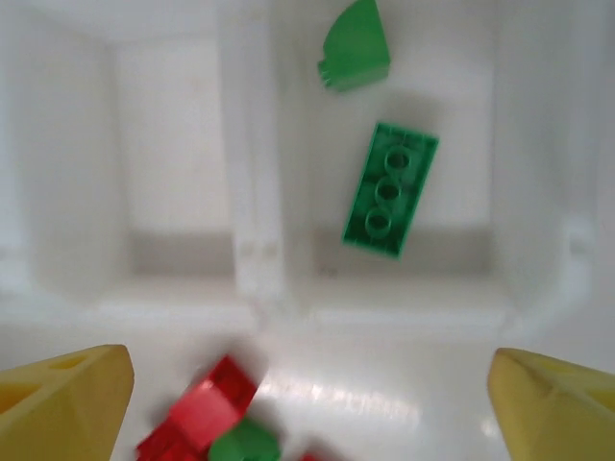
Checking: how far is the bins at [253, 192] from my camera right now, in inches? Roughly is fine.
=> 6 inches
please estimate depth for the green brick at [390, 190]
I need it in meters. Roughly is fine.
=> 0.19 meters
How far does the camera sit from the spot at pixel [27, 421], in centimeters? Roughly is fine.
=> 6 centimeters
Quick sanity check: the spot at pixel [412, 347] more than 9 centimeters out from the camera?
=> yep
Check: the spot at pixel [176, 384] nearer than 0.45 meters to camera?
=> yep
